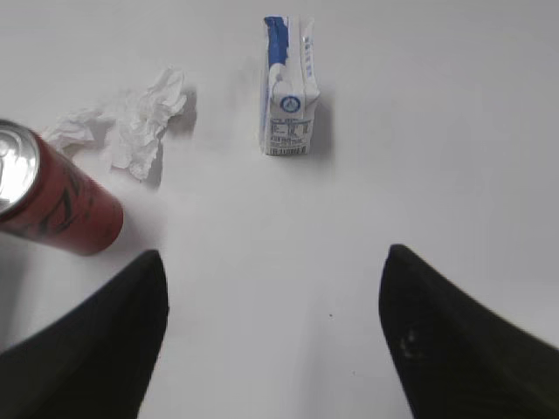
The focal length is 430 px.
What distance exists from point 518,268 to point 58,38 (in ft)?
1.50

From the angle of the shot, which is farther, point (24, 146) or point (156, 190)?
point (156, 190)

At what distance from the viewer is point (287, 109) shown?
0.959 ft

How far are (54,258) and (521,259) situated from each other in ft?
1.26

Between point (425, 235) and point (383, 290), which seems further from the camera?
point (425, 235)

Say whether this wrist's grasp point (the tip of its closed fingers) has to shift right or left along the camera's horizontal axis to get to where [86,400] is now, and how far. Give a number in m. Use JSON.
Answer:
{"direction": "left", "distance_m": 0.032}

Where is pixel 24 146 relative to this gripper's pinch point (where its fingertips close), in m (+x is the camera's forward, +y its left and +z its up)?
(0.103, 0.132, 0.050)

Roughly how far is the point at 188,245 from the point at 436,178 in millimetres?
222

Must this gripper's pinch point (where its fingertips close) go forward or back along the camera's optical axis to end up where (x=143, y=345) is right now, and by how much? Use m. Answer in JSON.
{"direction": "back", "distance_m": 0.019}

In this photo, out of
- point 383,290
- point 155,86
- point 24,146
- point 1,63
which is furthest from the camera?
point 1,63

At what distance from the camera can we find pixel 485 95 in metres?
0.41

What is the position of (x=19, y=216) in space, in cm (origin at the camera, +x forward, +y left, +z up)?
(22.6, 13.7, -1.2)

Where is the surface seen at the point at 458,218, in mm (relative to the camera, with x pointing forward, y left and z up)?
(370, -152, -22)

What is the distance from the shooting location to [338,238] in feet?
1.18

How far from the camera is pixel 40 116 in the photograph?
37.8cm

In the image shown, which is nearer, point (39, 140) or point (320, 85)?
point (39, 140)

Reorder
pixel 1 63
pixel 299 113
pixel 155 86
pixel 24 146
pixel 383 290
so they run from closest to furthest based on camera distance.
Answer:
pixel 383 290 < pixel 24 146 < pixel 299 113 < pixel 155 86 < pixel 1 63

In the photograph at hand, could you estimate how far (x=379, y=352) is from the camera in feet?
1.10

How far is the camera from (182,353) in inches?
12.97

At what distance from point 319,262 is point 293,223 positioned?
38mm

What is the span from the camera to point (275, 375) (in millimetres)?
328

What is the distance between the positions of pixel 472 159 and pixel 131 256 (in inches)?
12.03

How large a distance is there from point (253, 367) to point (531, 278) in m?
0.24

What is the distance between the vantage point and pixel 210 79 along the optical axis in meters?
0.40

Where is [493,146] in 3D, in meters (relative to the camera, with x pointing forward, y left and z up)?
(0.391, -0.193, 0.043)

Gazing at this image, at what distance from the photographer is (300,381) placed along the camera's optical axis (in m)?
0.33

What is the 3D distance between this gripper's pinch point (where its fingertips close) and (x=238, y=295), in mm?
232
